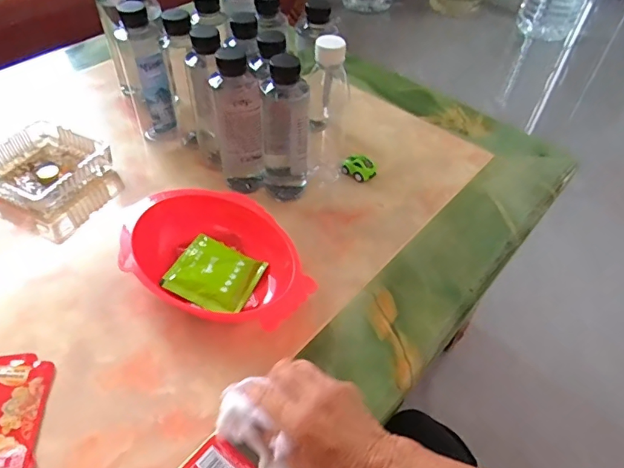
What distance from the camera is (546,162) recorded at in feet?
2.203

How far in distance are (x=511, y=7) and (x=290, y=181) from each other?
1698 millimetres

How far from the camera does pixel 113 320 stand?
1.561ft

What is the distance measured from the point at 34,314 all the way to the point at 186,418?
7.67 inches

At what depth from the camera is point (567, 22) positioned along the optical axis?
70.14 inches

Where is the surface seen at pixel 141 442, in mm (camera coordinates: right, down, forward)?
(-142, 174, 402)

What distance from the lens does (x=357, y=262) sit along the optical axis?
1.787 ft

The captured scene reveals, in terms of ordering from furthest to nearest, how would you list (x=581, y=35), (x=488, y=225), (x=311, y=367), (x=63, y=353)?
(x=581, y=35) → (x=488, y=225) → (x=63, y=353) → (x=311, y=367)

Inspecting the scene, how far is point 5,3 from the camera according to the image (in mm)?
1050

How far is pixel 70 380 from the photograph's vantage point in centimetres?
43.5

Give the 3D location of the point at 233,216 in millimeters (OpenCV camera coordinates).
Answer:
(-85, -19, 523)

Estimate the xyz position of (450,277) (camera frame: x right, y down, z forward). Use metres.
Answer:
(0.155, 0.048, 0.538)

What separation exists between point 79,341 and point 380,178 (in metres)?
0.407

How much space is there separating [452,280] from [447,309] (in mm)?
40

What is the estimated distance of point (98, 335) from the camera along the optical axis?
466mm

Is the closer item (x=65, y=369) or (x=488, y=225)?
(x=65, y=369)

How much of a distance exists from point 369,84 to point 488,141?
22.5cm

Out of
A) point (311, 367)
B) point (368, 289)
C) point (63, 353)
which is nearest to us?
point (311, 367)

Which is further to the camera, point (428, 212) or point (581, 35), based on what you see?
point (581, 35)

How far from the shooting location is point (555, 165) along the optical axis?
669 millimetres

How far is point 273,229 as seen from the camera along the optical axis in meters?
0.511

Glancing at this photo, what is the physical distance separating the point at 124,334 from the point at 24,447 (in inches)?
4.69

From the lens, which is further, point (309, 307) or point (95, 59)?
point (95, 59)
